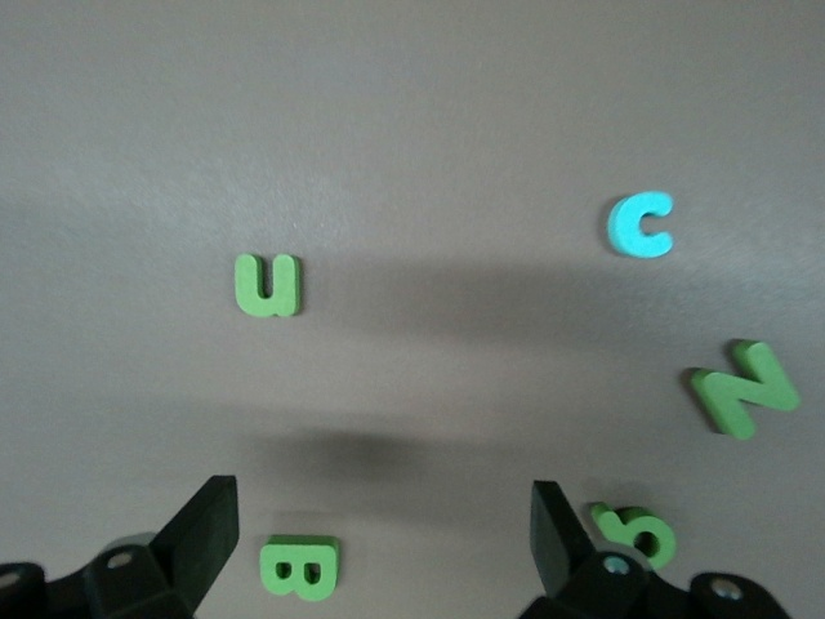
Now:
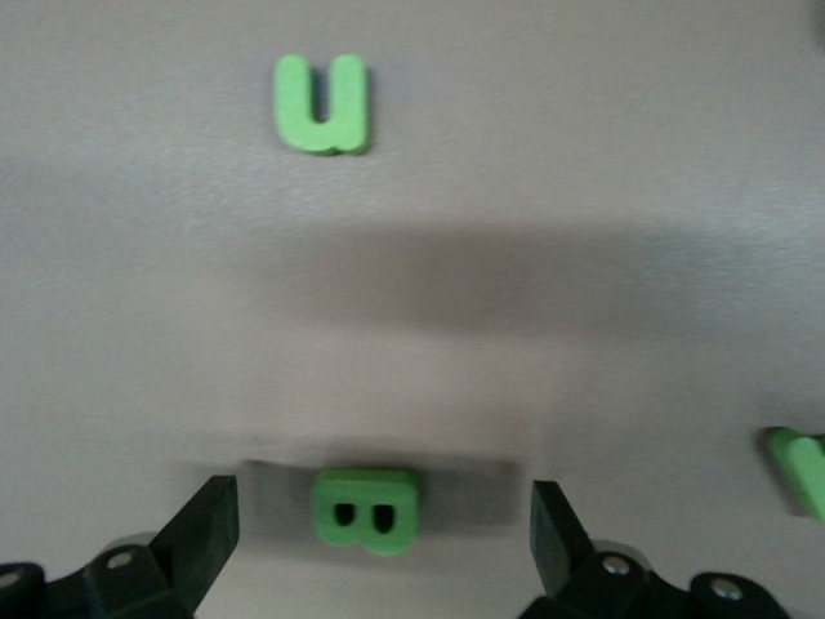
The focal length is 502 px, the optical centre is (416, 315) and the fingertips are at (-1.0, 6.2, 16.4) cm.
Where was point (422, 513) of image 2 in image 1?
[341, 569]
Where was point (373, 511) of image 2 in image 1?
[305, 567]
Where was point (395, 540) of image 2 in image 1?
[321, 589]
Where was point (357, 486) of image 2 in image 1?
[293, 549]
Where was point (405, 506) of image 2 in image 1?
[328, 563]
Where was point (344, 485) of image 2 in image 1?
[283, 548]
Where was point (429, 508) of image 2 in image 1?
[347, 565]
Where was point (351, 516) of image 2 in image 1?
[288, 572]
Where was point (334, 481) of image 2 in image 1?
[276, 545]
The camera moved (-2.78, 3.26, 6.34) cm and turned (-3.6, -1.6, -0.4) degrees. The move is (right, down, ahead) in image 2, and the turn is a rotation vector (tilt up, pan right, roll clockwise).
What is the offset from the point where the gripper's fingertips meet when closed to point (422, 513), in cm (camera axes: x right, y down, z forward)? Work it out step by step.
In image 1: (341, 569)
Lens distortion: small
With the camera's turn undone = (341, 569) rotated by (3.6, 1.6, 0.4) degrees = (356, 529)
Parallax in x = 356 - 422 = -66 px
Pixels from centre = 356 - 416 = -60 px
Depth = (focal length * move right - pixels from centre * move ahead) / parallax = (502 * (-2.78) - (-60) * 6.34) / (-66) = (-1395.56 - (-380.4)) / (-66) = -1015.16 / (-66) = 15.4 cm
Right of the camera = (x - centre x) * depth / focal length = (422 - 416) * 15.4 / 502 = 0.2 cm
Down from the camera = (y - centre y) * depth / focal length = (513 - 315) * 15.4 / 502 = 6.1 cm
Offset = (right, down, depth) - fingertips = (0.2, 6.1, 15.4) - (-1.0, 6.2, 16.4) = (1.2, -0.1, -1.0) cm
If I closed now, would that point be between the fingertips? yes
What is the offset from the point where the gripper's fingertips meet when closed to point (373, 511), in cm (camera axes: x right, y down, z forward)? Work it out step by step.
In image 1: (305, 567)
Lens distortion: small
With the camera's turn undone = (305, 567) rotated by (3.6, 1.6, 0.4) degrees = (321, 527)
Parallax in x = 321 - 373 = -52 px
Pixels from centre = 321 - 416 = -95 px
Depth = (focal length * move right - pixels from centre * move ahead) / parallax = (502 * (-2.78) - (-95) * 6.34) / (-52) = (-1395.56 - (-602.3)) / (-52) = -793.26 / (-52) = 15.3 cm
Right of the camera = (x - centre x) * depth / focal length = (373 - 416) * 15.3 / 502 = -1.3 cm
Down from the camera = (y - centre y) * depth / focal length = (511 - 315) * 15.3 / 502 = 6.0 cm
Offset = (right, down, depth) - fingertips = (-1.3, 6.0, 15.3) - (-1.0, 6.2, 16.4) = (-0.3, -0.2, -1.1) cm
If I closed now, would that point be between the fingertips? yes
